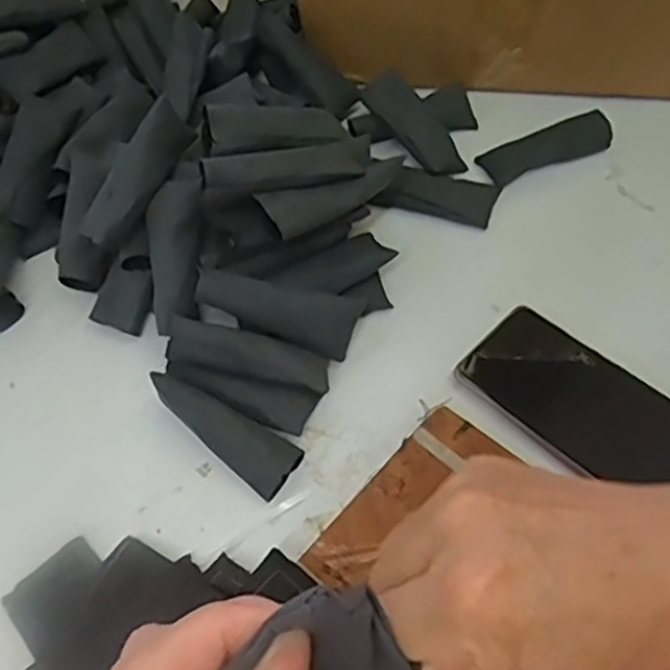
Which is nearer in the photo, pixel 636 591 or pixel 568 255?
pixel 636 591

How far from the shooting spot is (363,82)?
2.031 feet

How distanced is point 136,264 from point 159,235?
0.111ft

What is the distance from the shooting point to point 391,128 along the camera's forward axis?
0.57m

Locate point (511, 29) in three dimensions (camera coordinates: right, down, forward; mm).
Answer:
(140, -241, 558)

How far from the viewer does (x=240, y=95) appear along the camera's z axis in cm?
55.6

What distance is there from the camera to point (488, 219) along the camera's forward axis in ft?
1.76

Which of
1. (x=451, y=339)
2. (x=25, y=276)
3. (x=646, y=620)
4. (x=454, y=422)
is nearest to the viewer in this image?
(x=646, y=620)

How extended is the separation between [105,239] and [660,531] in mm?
367

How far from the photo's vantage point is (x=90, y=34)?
597 mm

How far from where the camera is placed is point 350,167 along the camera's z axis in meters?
0.47

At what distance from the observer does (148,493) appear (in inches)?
17.25

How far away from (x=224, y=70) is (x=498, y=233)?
26.4 centimetres

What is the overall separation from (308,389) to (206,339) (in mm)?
73

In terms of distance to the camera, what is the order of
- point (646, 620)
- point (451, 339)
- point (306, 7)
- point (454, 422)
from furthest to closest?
1. point (306, 7)
2. point (451, 339)
3. point (454, 422)
4. point (646, 620)

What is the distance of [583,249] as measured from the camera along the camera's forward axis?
0.52 m

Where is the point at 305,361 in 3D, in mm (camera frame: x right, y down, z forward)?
(-19, 17, 453)

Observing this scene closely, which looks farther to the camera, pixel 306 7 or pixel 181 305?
pixel 306 7

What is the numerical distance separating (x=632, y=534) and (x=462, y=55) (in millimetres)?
491

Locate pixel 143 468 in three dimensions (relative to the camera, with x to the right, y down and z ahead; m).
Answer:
(-0.122, 0.085, 0.450)

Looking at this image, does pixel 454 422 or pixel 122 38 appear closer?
pixel 454 422

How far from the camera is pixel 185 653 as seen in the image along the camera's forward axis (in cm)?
15.6

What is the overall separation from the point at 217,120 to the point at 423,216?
168mm
